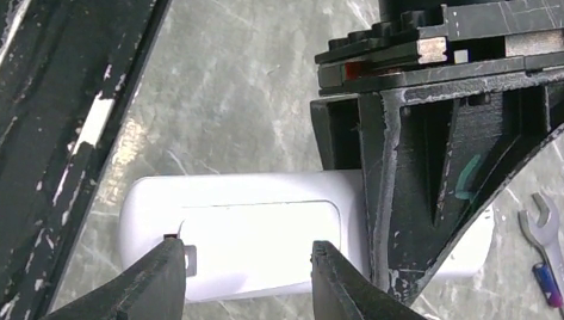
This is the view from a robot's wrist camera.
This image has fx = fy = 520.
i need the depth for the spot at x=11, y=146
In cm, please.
That's 26.8 centimeters.
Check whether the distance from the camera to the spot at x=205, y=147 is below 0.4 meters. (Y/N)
Y.
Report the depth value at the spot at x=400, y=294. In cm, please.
The camera is 18.3 centimeters from the spot at x=400, y=294.
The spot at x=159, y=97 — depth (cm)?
Estimated at 31.2 centimeters.
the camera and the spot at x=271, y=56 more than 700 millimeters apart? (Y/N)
N.
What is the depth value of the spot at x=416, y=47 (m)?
Its depth is about 0.149 meters.
